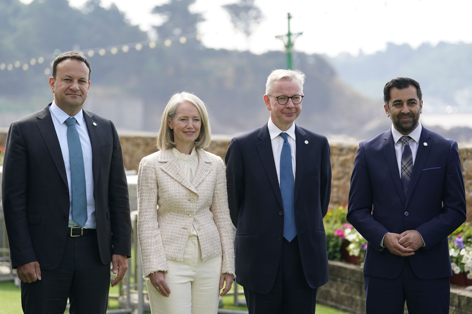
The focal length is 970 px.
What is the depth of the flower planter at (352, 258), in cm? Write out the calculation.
Opposite edges: (343, 239), (359, 264)
Physical size ≈ 31.8 cm
Apparent size = √((359 - 343)² + (264 - 239)²) = 30 px
Depth = focal length × physical size / apparent size = 970 × 31.8 / 30 = 1028.2 cm
